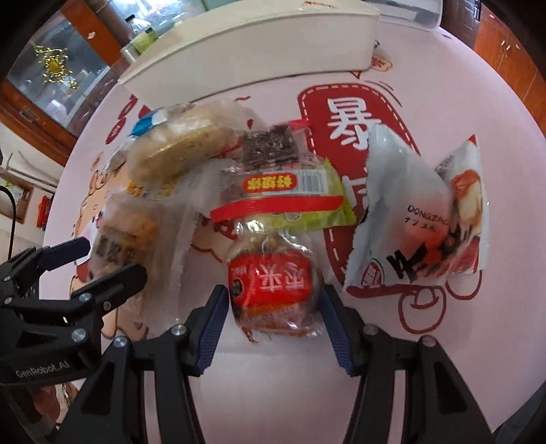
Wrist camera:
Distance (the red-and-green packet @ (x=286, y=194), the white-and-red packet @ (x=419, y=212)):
7.1 cm
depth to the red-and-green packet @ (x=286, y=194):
11.6 cm
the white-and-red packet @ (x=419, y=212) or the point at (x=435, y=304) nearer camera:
the white-and-red packet @ (x=419, y=212)
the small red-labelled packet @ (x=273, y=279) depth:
10.0 cm
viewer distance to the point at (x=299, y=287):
10.0 cm
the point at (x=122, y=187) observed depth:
20.1 cm
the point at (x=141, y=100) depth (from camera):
18.7 cm
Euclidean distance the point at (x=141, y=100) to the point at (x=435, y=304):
36.4 cm
